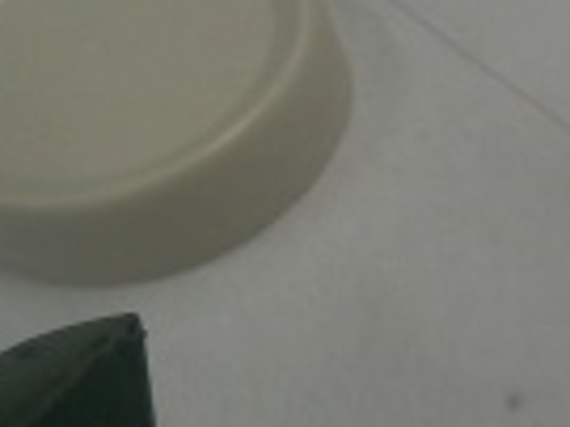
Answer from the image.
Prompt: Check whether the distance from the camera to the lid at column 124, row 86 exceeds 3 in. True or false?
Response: True

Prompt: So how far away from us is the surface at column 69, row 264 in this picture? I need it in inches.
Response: ~7.0 in

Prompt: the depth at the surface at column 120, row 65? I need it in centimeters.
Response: ~18.7 cm

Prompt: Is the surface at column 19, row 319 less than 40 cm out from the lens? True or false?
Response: True

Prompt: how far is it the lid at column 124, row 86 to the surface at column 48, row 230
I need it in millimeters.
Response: ~30 mm

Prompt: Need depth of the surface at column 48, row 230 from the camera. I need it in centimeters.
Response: ~17.4 cm

